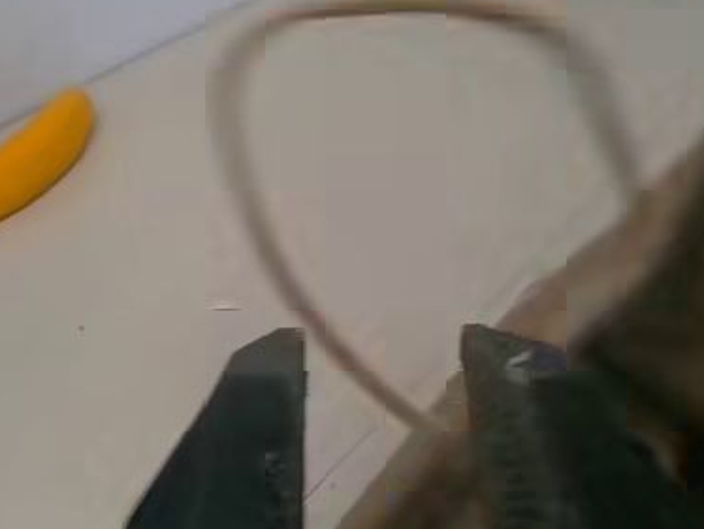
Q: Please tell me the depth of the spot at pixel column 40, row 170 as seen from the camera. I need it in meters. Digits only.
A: 0.464
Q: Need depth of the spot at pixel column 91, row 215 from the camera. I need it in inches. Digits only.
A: 17.5
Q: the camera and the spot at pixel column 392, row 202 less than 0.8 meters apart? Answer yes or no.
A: yes
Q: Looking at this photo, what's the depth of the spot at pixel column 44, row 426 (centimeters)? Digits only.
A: 32.3
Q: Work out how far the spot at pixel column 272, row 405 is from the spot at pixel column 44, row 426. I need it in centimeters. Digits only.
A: 28.4
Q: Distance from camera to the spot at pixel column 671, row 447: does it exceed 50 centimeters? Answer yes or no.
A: no
